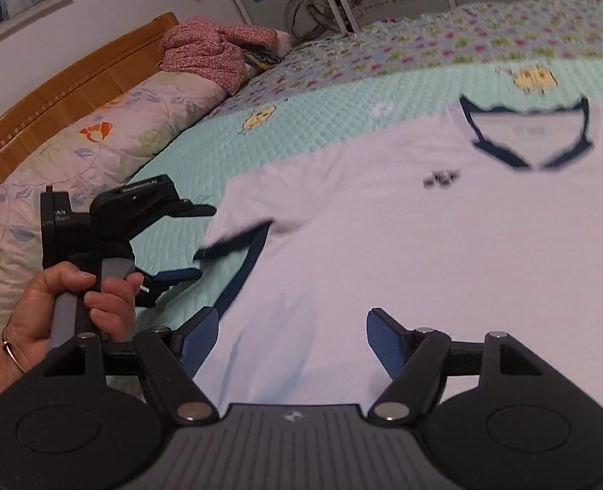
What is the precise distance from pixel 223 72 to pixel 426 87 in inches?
33.04

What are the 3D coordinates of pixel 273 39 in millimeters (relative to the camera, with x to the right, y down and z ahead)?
(-115, -846, 1191)

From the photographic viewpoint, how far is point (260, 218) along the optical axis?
440mm

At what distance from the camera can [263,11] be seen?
2.01m

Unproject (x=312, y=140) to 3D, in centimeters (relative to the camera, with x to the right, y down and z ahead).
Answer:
(1.9, -17.8, 55.2)

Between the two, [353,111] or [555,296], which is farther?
[353,111]

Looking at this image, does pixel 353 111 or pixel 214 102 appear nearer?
pixel 353 111

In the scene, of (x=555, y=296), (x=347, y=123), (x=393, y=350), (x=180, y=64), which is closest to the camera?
(x=393, y=350)

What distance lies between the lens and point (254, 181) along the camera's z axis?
1.749 feet

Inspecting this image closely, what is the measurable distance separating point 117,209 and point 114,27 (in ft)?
5.81

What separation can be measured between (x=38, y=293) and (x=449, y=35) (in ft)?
3.28

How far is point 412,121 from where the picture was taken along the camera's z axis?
0.46 m

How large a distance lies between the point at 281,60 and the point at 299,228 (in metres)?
1.16

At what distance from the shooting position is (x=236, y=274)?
373mm

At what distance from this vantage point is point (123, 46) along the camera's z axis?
128.7 cm

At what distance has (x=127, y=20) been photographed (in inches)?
54.03

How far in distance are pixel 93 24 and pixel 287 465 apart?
1993 millimetres

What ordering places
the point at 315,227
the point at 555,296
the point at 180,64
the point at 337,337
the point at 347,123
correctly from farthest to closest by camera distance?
the point at 180,64 > the point at 347,123 > the point at 315,227 > the point at 337,337 > the point at 555,296

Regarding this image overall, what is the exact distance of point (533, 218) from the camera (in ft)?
0.80

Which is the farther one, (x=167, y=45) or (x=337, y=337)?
(x=167, y=45)

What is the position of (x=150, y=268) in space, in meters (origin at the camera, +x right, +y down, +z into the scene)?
(-0.240, 0.037, 0.494)

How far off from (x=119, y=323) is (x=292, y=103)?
0.67 m

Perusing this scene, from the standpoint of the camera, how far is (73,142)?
2.477ft
